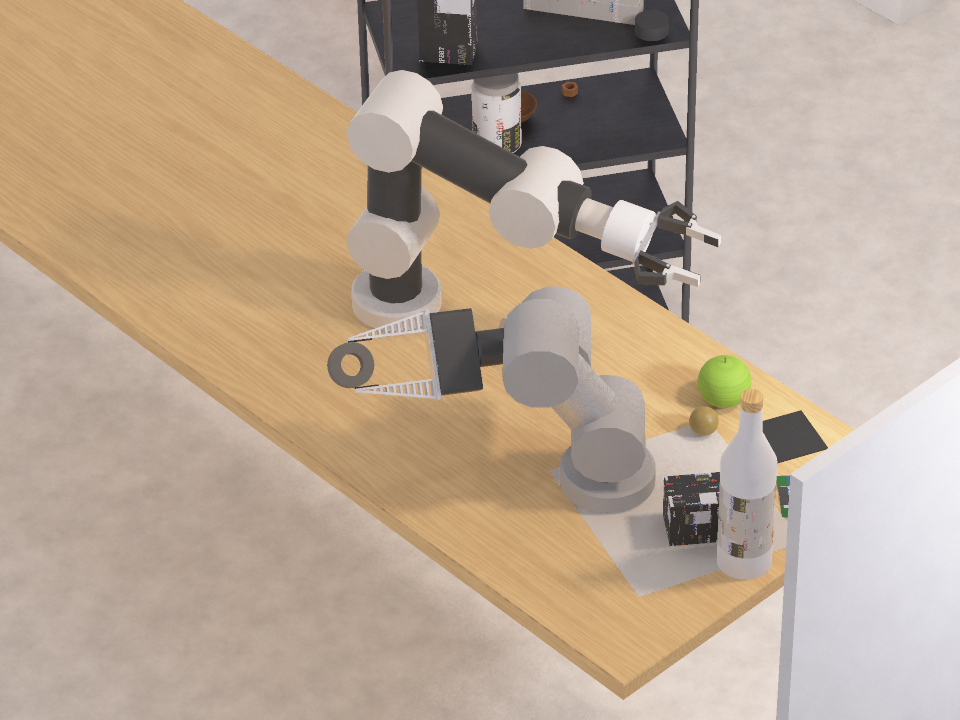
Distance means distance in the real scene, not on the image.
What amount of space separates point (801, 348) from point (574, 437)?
1492 mm

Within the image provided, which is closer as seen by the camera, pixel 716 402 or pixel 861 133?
pixel 716 402

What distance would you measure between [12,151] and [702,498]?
1.402 m

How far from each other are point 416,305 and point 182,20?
2.962ft

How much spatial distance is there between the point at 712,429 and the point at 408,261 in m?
0.515

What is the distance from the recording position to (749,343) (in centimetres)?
612.8

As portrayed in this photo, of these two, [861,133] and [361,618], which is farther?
[861,133]

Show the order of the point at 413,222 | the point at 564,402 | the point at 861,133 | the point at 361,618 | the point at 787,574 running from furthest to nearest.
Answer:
the point at 861,133, the point at 361,618, the point at 413,222, the point at 564,402, the point at 787,574

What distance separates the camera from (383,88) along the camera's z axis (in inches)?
191.97

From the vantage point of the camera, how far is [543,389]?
15.179 feet

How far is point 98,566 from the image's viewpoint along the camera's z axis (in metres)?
5.711

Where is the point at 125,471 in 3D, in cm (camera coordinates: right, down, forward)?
(-61.6, 19.4, 589.2)

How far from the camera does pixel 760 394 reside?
449.0cm

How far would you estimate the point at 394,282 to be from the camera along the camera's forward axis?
504.2 cm

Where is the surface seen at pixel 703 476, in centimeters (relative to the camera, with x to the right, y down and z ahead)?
(31.0, 16.2, 470.6)

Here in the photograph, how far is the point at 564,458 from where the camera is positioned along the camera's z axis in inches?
188.86

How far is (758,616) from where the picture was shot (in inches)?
220.28

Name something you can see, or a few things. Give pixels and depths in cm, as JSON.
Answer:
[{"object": "ball", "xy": [703, 421], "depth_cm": 485.2}]
